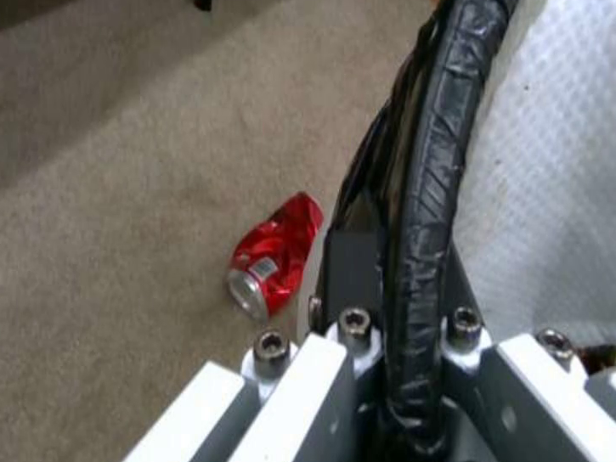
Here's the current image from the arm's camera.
How far from the camera would you say the crushed red can at (x=276, y=252) is?
A: 0.264 metres
B: 0.464 metres
C: 0.150 metres
D: 0.085 metres
B: 0.464 metres

Distance of the spot at (x=530, y=305) from the lens?
A: 0.201 metres
B: 0.143 metres
B: 0.143 metres

Is the spot at (x=203, y=431) less than 0.04 metres away from where the picture was taken?
A: Yes
B: No
B: No

